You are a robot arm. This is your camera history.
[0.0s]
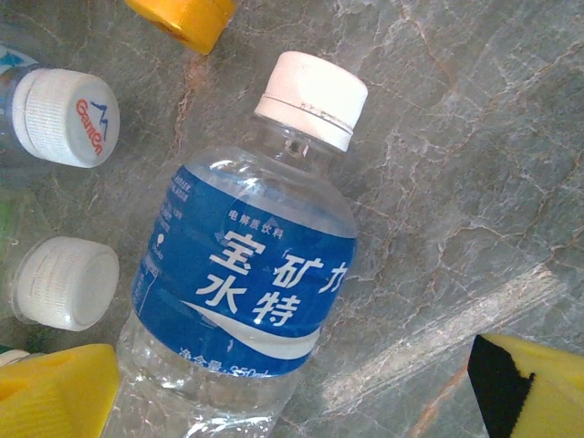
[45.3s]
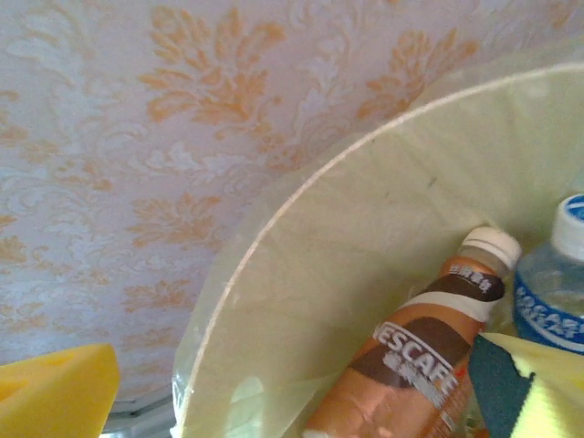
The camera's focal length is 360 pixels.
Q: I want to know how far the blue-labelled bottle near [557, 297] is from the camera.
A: 17.5 cm
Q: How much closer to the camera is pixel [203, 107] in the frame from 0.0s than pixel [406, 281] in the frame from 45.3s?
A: 7.2 cm
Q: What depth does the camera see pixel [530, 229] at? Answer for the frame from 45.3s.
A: 19.5 cm
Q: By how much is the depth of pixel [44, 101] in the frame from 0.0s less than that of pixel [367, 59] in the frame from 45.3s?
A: 3.8 cm
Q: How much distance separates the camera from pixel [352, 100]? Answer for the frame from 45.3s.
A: 16.6 cm
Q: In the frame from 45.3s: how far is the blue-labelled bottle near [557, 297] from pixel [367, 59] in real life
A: 14.7 cm
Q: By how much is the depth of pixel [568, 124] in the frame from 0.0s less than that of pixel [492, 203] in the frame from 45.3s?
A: 4.4 cm
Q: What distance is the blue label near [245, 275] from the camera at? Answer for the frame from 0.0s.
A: 8.9 cm
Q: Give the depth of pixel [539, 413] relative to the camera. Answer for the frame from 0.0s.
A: 6.8 cm
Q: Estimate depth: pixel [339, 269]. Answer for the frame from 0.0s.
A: 10.1 cm
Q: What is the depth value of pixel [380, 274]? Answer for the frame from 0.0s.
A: 15.0 cm
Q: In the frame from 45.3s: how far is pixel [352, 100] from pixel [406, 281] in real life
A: 11.6 cm
